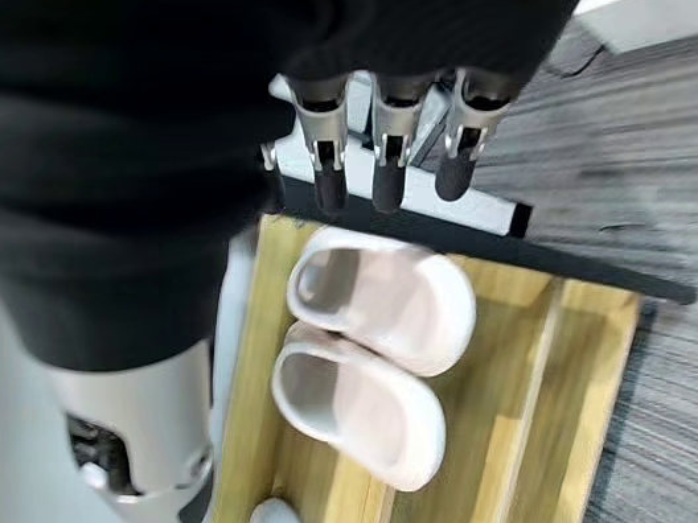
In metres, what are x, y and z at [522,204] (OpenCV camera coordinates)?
(0.304, -0.100, 0.775)

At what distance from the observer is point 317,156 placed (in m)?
0.153

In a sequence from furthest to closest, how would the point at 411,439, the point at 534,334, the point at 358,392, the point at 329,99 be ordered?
the point at 534,334
the point at 358,392
the point at 411,439
the point at 329,99

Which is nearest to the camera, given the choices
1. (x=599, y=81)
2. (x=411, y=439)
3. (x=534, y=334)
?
(x=411, y=439)

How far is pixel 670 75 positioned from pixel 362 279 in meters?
0.562

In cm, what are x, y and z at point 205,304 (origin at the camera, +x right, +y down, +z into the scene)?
(-1.9, 0.6, 5.4)

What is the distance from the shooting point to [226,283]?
18.40 inches

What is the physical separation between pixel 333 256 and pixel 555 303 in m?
0.243

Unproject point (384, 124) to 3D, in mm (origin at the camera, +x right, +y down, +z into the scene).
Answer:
(11, -46, 146)

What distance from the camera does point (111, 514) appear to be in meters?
0.448

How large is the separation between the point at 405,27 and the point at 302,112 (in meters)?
0.063

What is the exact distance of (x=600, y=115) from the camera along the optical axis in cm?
69.4

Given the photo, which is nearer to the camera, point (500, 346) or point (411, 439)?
point (411, 439)

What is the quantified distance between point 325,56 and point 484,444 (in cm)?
47.6

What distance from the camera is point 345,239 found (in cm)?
36.2

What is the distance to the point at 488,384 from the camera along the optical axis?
459 mm

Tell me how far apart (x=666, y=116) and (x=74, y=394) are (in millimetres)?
766

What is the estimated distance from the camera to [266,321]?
484 millimetres

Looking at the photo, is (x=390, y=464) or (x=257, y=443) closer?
(x=390, y=464)

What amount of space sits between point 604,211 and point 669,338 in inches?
7.88

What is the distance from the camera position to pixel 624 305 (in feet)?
1.790

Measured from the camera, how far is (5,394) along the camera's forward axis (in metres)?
0.364

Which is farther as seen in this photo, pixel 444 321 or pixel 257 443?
pixel 257 443
